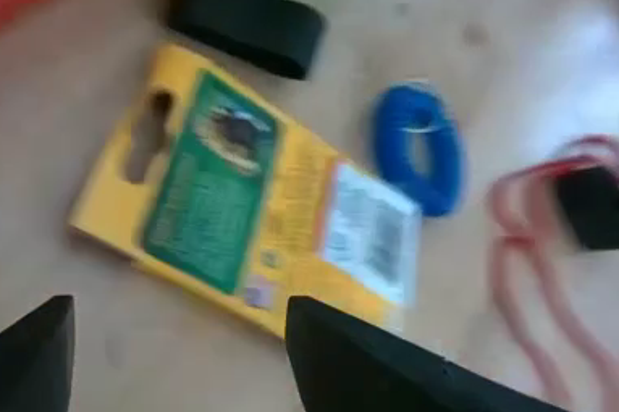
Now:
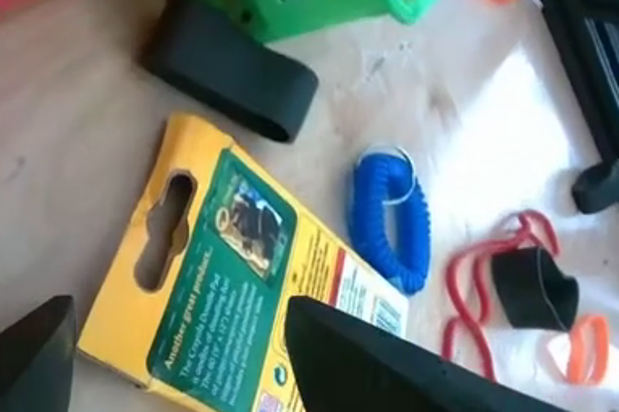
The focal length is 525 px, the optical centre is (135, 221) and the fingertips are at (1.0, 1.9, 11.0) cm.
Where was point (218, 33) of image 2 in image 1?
out of view
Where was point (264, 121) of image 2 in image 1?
[279, 61]
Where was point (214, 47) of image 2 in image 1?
out of view
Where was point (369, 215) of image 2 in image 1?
[393, 142]
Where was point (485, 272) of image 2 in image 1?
[542, 194]
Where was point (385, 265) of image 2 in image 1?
[407, 186]
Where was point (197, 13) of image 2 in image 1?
out of view
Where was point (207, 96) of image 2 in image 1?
[224, 43]
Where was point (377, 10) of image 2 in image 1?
out of view
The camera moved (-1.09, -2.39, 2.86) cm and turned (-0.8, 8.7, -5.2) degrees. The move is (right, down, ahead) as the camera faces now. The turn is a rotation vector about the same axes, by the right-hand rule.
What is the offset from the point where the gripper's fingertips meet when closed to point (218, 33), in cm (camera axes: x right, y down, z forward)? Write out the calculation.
Same point in image 1: out of view, so can't triangulate
Depth by eye: about 13.8 cm
Right of the camera = (x - centre x) * depth / focal length = (218 - 135) * 13.8 / 525 = 2.2 cm
Down from the camera = (y - centre y) * depth / focal length = (33 - 221) * 13.8 / 525 = -4.9 cm
Offset = (right, down, depth) - fingertips = (2.2, -4.9, 13.8) - (1.0, 1.9, 11.0) = (1.2, -6.8, 2.8) cm
If I closed now, would that point be between the fingertips? no
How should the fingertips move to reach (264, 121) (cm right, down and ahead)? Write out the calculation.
Same point in image 1: (279, 61)
Lens distortion: small
Without the rotation = (279, 61) rotated by (0.8, -8.7, 5.2) degrees = (210, 68)
Disparity in x = 210 - 264 = -54 px
Pixels from centre = 210 - 135 = 75 px
Depth = (focal length * move right - pixels from centre * move ahead) / disparity = (525 * (-1.09) - 75 * 2.86) / (-54) = (-572.25 - 214.5) / (-54) = -786.75 / (-54) = 14.6 cm
Right of the camera = (x - centre x) * depth / focal length = (264 - 135) * 14.6 / 525 = 3.6 cm
Down from the camera = (y - centre y) * depth / focal length = (121 - 221) * 14.6 / 525 = -2.8 cm
Offset = (right, down, depth) - fingertips = (3.6, -2.8, 14.6) - (1.0, 1.9, 11.0) = (2.6, -4.7, 3.6) cm
If I closed now, would that point be between the fingertips? no
